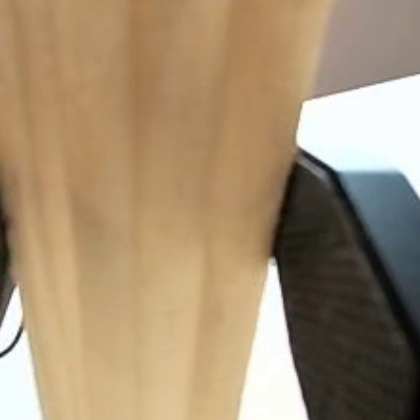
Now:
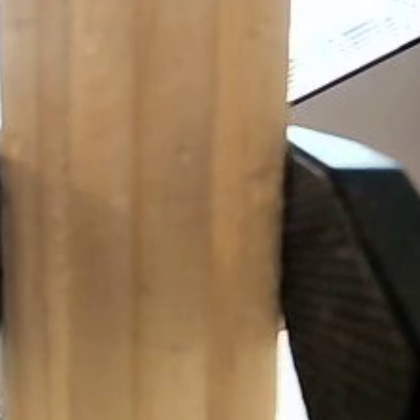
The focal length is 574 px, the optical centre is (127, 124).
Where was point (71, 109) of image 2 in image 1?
moved
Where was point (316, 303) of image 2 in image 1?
on the gripper
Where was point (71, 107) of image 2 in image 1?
moved
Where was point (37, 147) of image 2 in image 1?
moved
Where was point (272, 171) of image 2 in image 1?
on the gripper
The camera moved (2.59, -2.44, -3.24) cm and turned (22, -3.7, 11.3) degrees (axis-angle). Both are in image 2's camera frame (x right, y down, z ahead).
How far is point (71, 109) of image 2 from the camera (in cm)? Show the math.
Match in image 1: it moved, so can't triangulate
Depth by eye ~ 7.9 cm
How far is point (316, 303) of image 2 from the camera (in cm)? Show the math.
Match in image 1: it moves with the camera, so can't triangulate
Depth by eye ~ 7.4 cm
